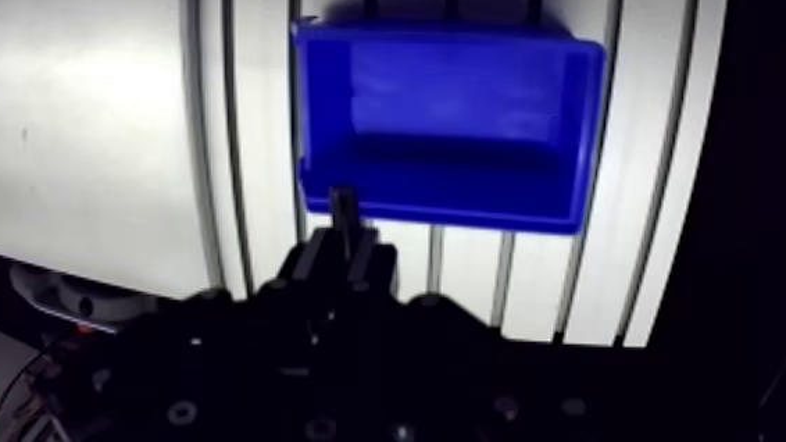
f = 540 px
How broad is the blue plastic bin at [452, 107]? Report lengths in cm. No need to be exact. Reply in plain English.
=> The width of the blue plastic bin at [452, 107] is 10 centimeters.
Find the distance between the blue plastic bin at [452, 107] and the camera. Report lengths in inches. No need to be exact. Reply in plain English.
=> The distance from the camera to the blue plastic bin at [452, 107] is 13 inches.
